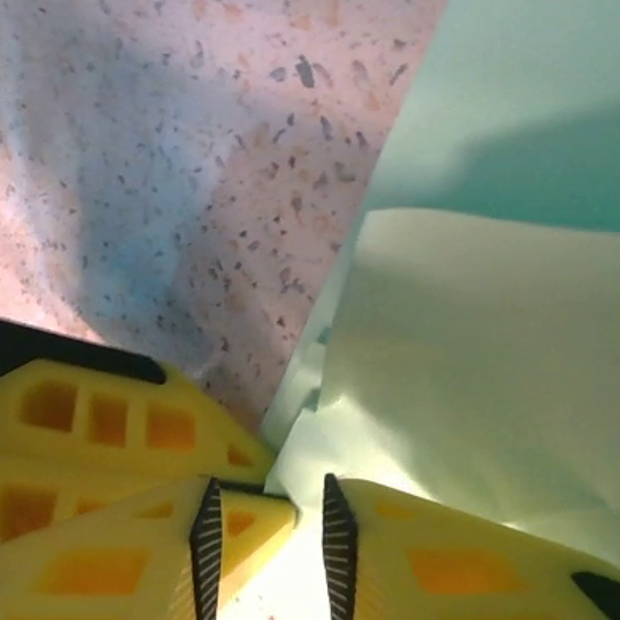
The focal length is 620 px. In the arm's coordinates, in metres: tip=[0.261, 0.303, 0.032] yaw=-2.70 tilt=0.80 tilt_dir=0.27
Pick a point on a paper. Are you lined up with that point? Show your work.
Paper: at (558, 382)
Where the gripper would land if it went straight down: (371, 440)
Offset right in the image ≈ 0.029 m
Offset up in the image ≈ 0.023 m
Image right, in the arm's axes = (cos(yaw), sin(yaw)) = (cos(-2.70), sin(-2.70)) = (-0.904, -0.427)
Image up, in the arm's axes = (-sin(yaw), cos(yaw)) = (0.427, -0.904)
Move = offset right × image right + offset up × image up = 0.029 × (-0.904, -0.427) + 0.023 × (0.427, -0.904) = (-0.016, -0.033) m
New position = tip + move = (0.261, 0.303) + (-0.016, -0.033) = (0.245, 0.270) m
Distance to move = √((-0.016)² + (-0.033)²) = 0.037 m
Lined up (within 0.02 m)? 0.037 ≥ 0.02, so no
